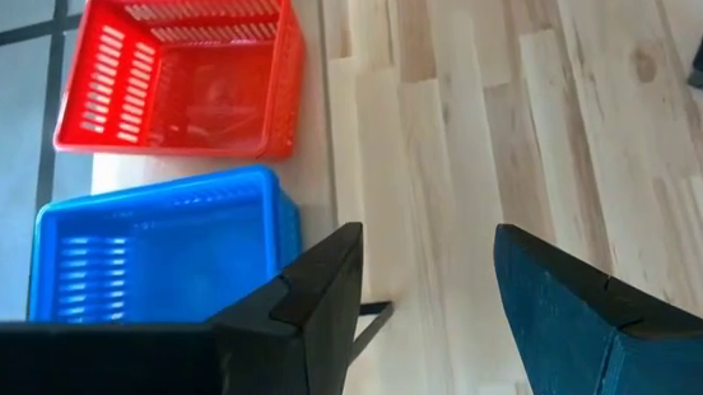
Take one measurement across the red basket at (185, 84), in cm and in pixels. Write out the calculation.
Physical span ≈ 15.3 cm
Opposite edges: (74, 60), (303, 70)
Apparent span = √((303 - 74)² + (70 - 60)²) = 229 px
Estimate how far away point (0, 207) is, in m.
1.627
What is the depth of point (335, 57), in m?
0.466
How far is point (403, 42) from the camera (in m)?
0.453
